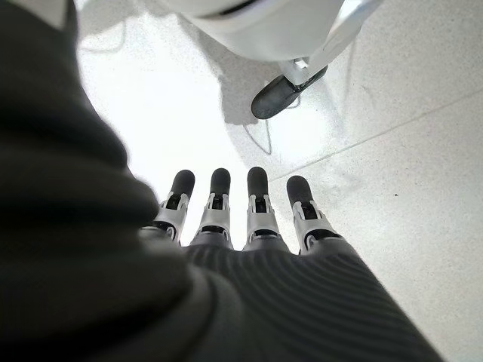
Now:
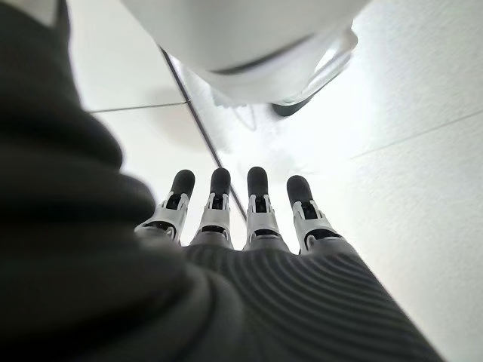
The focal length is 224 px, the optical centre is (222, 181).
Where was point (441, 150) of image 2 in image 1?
[334, 176]
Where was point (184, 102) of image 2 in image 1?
hidden
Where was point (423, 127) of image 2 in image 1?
[315, 156]
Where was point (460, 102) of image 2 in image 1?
[344, 133]
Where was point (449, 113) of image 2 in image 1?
[335, 143]
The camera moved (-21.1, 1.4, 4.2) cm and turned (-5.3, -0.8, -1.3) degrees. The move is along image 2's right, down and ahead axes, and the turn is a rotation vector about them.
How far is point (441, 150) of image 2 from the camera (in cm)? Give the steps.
Same point in image 1: (334, 176)
Lens distortion: small
Without the rotation = (334, 176) rotated by (5.3, 0.8, 1.3) degrees = (339, 158)
Disparity in x = 339 − 441 = -102 px
Pixels from centre = 339 − 222 = 117 px
Depth = (focal length × move right − pixels from centre × move ahead) / disparity = (224 × (-21.1) − 117 × 4.2) / (-102) = (-4726.4 − 491.4) / (-102) = -5217.8 / (-102) = 51.2 cm
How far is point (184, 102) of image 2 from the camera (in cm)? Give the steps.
Same point in image 1: hidden, so can't triangulate
Depth by eye ≈ 51.3 cm
